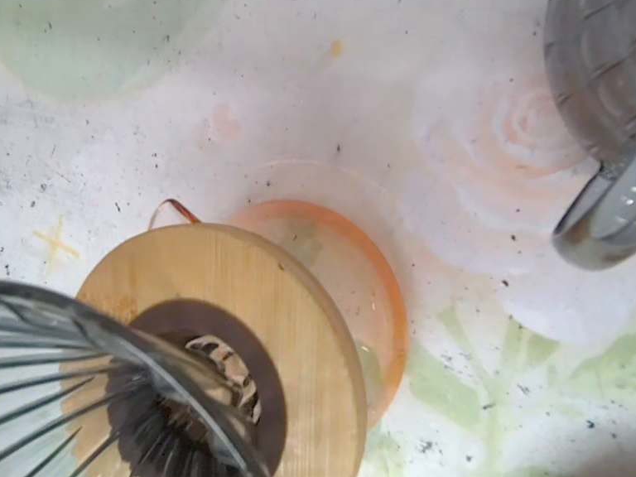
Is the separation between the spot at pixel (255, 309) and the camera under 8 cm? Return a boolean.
false

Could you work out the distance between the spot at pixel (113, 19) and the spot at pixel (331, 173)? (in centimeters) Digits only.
13.6

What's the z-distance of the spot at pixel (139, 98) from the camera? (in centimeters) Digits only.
27.3

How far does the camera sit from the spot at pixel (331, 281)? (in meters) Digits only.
0.246

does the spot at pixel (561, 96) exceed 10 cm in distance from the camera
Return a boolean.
true

